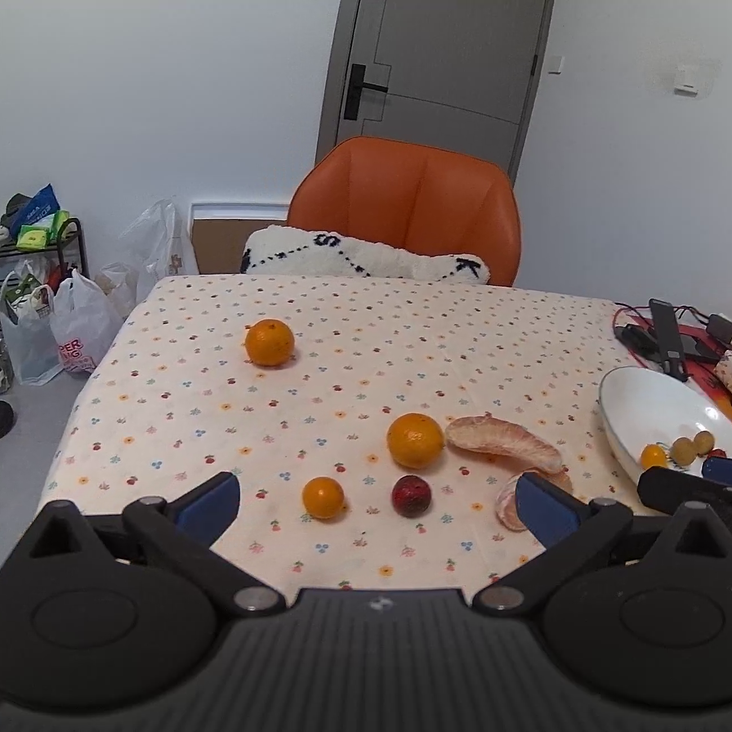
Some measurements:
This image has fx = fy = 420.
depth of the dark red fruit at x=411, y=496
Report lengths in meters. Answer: The depth of the dark red fruit at x=411, y=496 is 0.247 m.
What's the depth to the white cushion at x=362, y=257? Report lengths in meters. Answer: The distance between the lens and the white cushion at x=362, y=257 is 0.766 m.
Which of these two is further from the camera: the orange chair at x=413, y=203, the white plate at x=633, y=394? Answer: For the orange chair at x=413, y=203 versus the white plate at x=633, y=394, the deeper object is the orange chair.
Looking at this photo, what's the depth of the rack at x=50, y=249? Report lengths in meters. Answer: The camera sees the rack at x=50, y=249 at a depth of 1.195 m.
